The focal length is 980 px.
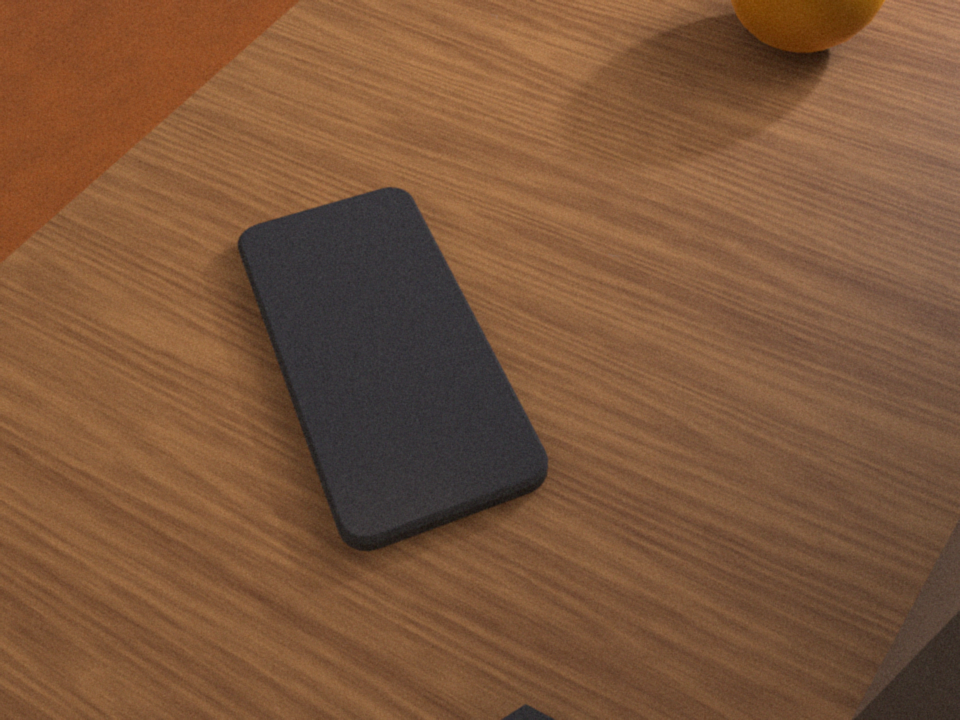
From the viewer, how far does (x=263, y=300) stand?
0.372 m

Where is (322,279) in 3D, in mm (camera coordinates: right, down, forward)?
(-61, -31, 378)

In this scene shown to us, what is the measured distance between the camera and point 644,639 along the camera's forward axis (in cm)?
30.0

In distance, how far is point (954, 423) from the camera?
1.133ft

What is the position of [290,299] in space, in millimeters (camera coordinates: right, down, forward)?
(-72, -23, 372)

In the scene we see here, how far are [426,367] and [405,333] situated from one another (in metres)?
0.018

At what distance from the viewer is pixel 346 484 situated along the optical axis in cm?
32.4

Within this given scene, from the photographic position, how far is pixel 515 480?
0.324 m

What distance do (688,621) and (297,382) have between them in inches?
6.12

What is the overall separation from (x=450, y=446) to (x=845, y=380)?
14.7 centimetres

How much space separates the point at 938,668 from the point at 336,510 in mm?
179

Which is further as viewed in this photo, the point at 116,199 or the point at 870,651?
the point at 116,199

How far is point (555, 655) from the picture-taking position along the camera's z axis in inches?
11.71

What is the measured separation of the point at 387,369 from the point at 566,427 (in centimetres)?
6.7

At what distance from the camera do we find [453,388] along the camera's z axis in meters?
0.347

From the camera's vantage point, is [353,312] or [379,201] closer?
[353,312]

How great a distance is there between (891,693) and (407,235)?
23.6 cm

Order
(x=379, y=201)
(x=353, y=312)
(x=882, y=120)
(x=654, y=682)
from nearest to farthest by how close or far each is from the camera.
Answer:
(x=654, y=682)
(x=353, y=312)
(x=379, y=201)
(x=882, y=120)

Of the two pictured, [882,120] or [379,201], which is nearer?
[379,201]

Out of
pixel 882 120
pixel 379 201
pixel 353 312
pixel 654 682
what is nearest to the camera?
pixel 654 682

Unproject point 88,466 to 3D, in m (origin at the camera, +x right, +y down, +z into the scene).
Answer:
(-0.135, 0.037, 0.339)

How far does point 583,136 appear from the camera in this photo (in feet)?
1.438

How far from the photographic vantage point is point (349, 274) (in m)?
0.380
